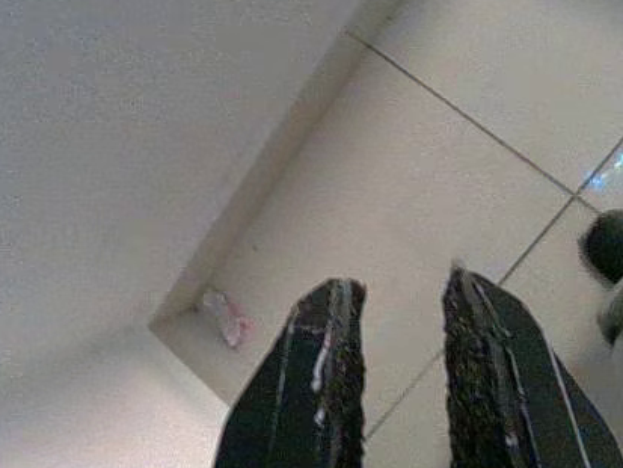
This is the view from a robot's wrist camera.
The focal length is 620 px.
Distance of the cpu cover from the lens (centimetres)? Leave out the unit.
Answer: not in the image
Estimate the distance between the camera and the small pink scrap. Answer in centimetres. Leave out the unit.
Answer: 82.5
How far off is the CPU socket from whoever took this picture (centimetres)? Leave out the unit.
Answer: CPU socket not found
